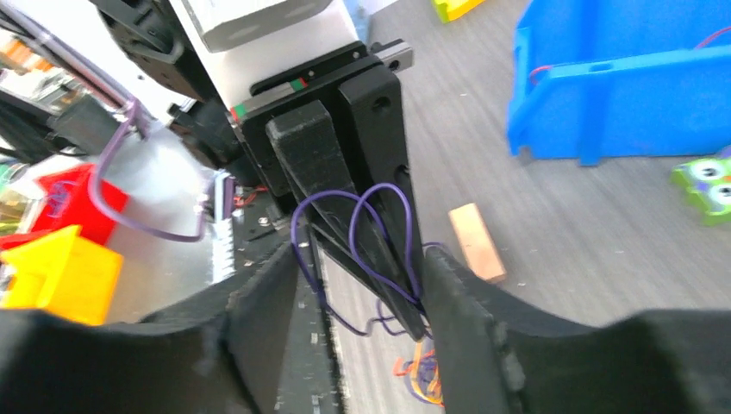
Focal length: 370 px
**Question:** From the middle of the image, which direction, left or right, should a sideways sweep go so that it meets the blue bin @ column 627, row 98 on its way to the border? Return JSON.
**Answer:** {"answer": "right"}

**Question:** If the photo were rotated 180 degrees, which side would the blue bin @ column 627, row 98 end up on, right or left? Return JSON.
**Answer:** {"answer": "left"}

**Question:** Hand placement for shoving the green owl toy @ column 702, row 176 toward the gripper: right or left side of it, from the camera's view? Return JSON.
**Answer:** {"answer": "right"}

